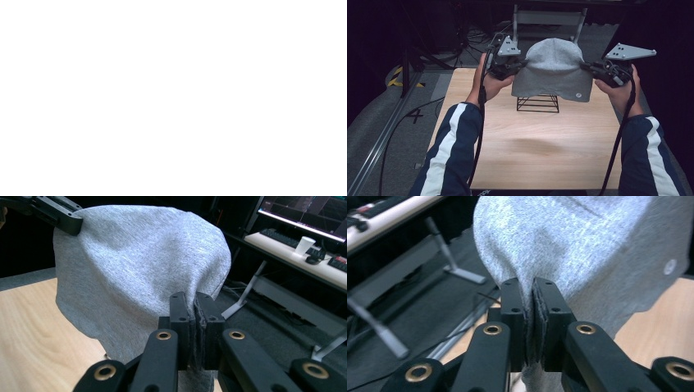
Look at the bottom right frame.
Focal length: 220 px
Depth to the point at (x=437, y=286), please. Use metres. about 1.812 m
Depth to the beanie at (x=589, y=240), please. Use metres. about 0.146 m
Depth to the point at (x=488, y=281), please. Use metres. about 1.707 m
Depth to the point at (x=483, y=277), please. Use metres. about 1.714 m
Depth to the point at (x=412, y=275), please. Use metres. about 1.988 m
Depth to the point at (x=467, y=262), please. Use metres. about 1.950 m
